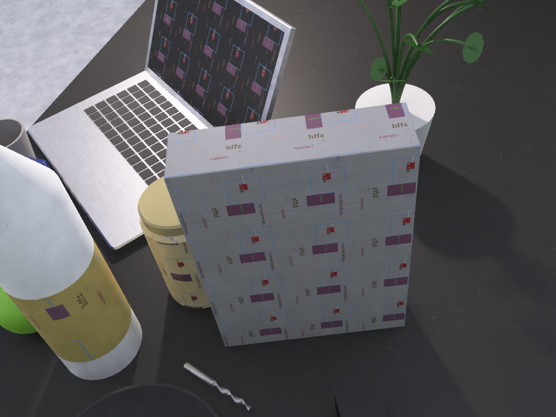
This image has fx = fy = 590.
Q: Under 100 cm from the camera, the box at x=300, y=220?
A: yes
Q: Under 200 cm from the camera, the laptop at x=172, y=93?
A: yes
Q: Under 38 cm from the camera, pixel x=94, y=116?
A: no
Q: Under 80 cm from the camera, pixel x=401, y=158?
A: yes
